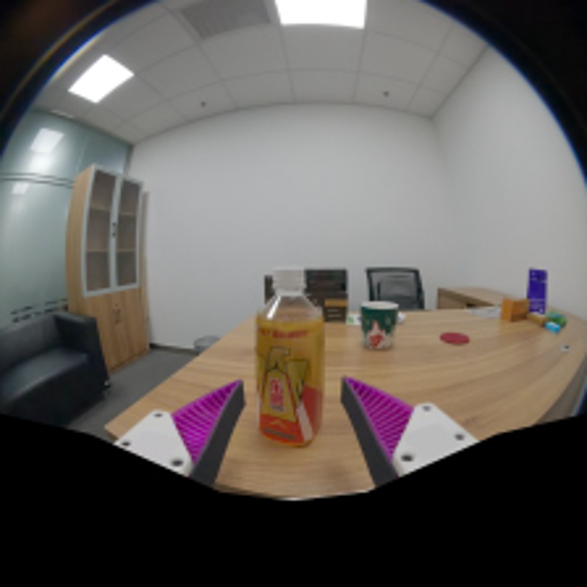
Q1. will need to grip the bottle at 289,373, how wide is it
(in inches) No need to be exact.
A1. 2 inches.

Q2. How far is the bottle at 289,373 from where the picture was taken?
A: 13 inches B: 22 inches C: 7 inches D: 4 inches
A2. C: 7 inches

